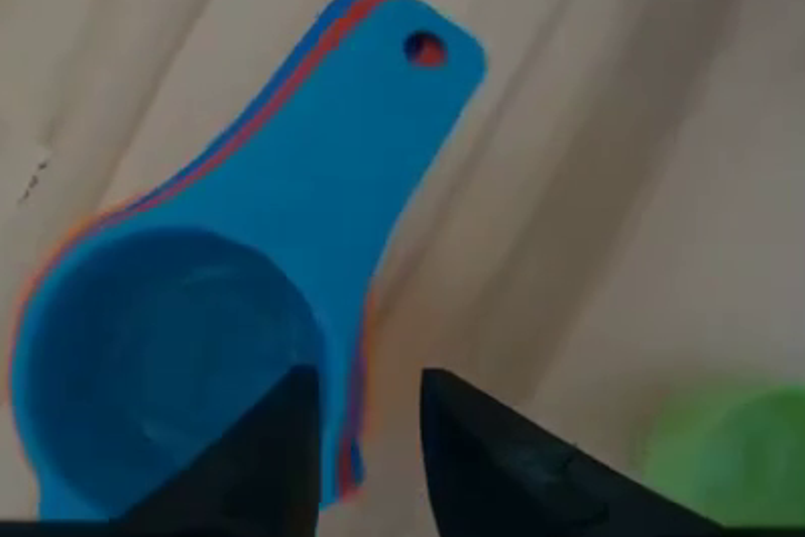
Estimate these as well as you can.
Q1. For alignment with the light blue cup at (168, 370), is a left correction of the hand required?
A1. yes

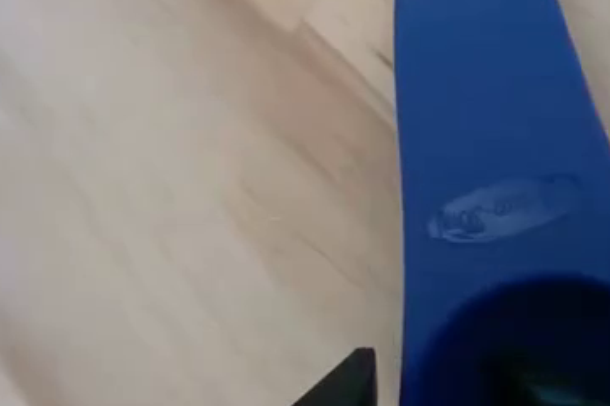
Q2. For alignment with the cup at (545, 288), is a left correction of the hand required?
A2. no

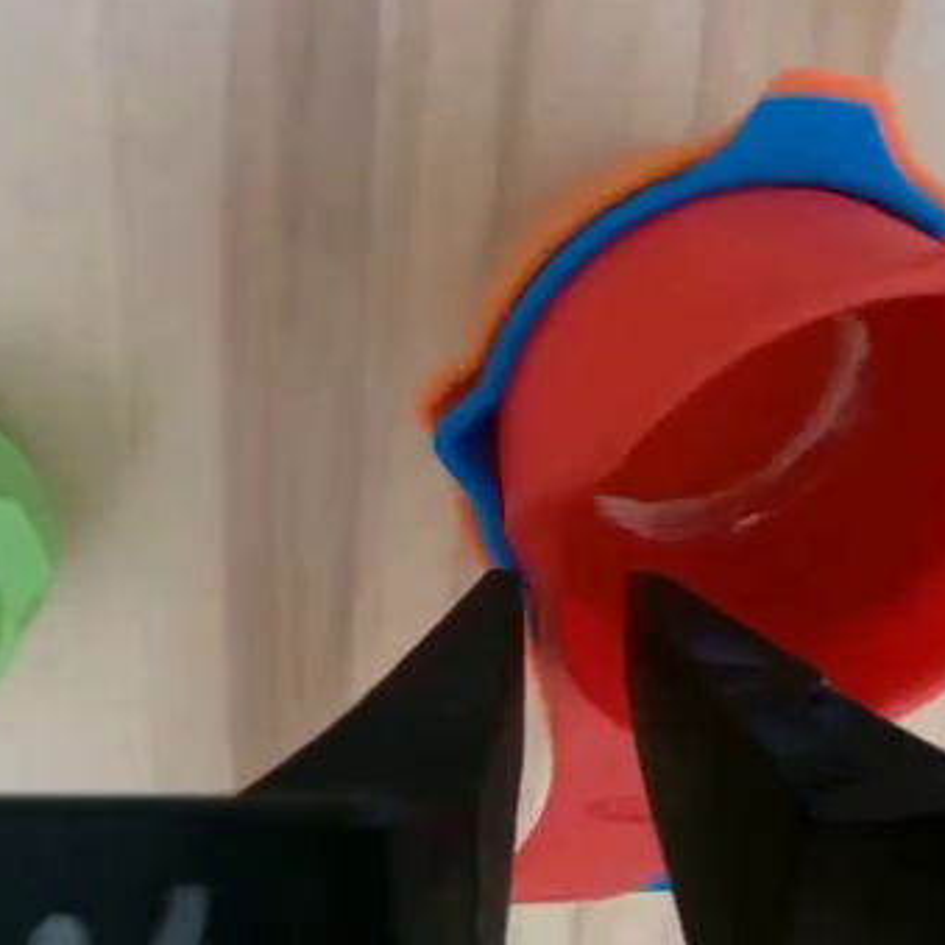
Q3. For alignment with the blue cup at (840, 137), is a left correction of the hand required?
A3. no

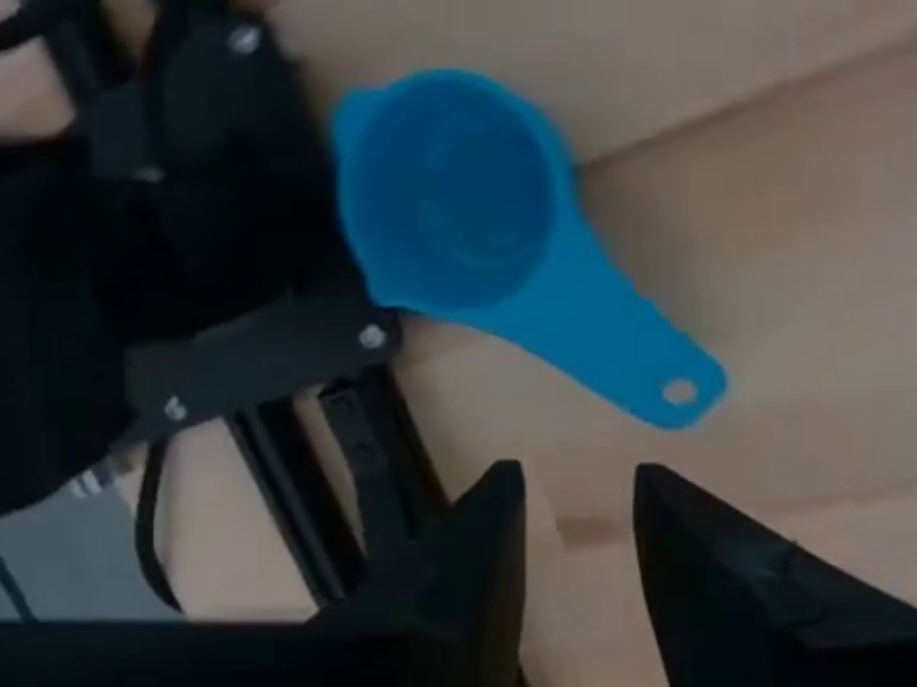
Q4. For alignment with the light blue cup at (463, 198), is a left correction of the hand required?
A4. yes

